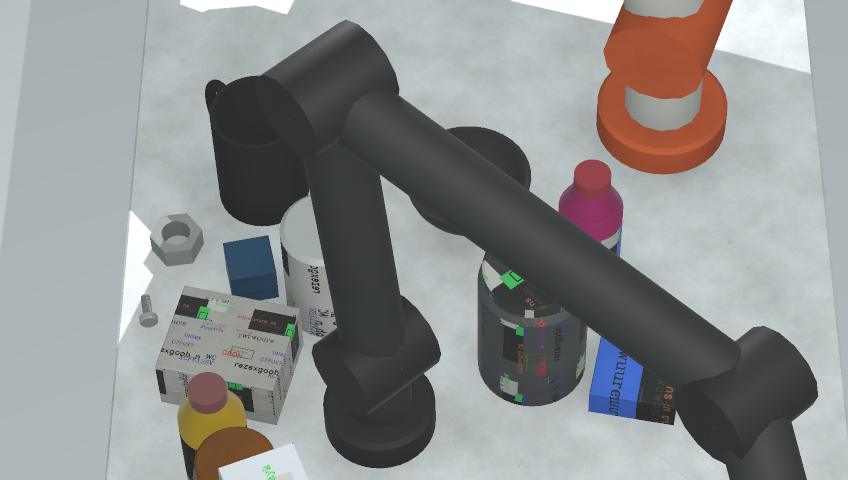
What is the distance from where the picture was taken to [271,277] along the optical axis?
2.21m

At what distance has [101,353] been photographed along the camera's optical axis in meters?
3.09

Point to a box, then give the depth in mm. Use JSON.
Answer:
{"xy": [232, 349], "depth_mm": 2144}

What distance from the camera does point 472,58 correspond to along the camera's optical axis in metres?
2.39

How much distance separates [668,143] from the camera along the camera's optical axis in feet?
7.49

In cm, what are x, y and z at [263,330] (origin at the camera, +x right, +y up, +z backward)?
(-12.9, -7.3, -215.4)

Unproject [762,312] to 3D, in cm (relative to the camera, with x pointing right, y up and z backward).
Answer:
(28.1, -6.0, -222.0)

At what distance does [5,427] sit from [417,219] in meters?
0.91

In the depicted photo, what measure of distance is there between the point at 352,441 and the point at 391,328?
0.13 m

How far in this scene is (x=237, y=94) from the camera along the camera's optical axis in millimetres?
2247

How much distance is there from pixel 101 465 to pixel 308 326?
85.9cm

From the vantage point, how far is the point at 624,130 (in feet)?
7.51

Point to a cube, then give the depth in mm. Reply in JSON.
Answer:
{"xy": [251, 268], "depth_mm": 2208}

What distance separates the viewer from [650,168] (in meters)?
2.30

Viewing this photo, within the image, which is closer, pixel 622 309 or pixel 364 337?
pixel 622 309

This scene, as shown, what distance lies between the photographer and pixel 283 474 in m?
1.91

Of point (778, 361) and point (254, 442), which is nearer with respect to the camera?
point (778, 361)

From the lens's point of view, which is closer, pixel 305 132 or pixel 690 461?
pixel 305 132

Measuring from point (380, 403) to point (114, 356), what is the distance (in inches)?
42.08
